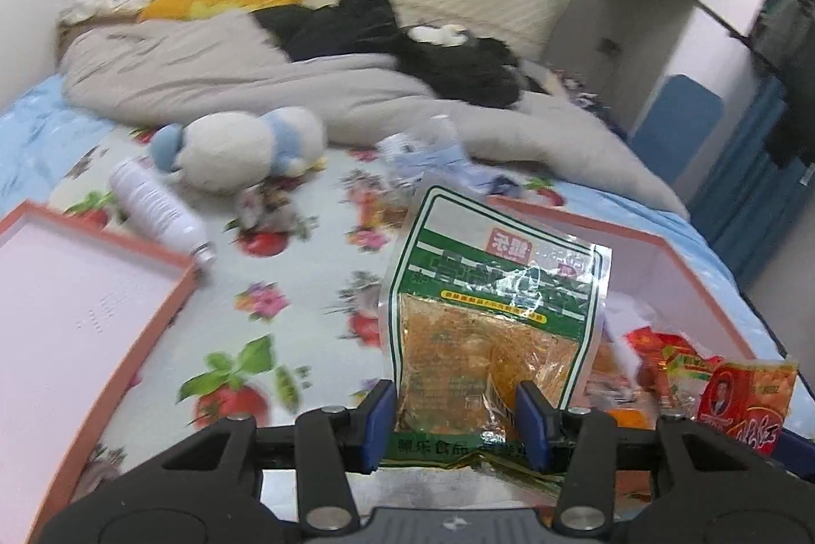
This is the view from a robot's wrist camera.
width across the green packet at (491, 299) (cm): 9.8
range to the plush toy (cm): 45.7
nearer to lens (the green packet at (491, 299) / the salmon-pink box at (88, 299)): green packet
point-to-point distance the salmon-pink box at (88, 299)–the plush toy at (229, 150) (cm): 24.7
